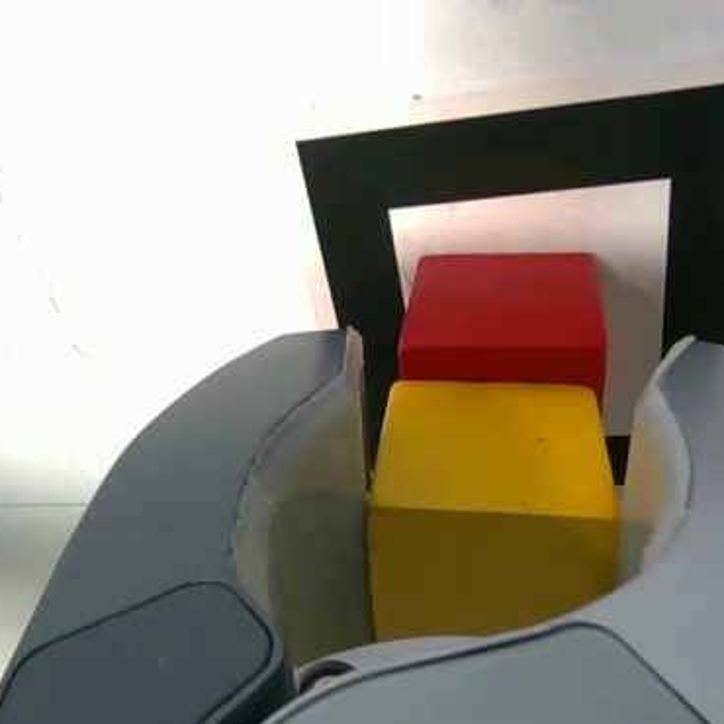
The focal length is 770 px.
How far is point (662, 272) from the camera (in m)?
0.174
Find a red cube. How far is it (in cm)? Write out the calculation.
Location: (490, 317)
Edges: (409, 304), (605, 331)
Apparent size = sqrt((605 - 409)**2 + (331 - 304)**2) = 198 px
Physical size ~ 4.1 cm
Distance = focal length * physical size / apparent size = 770 * 4.1 / 198 = 15.9 cm
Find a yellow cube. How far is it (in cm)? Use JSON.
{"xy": [490, 519], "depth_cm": 12.0}
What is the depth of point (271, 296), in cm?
19.5
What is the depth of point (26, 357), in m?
0.221
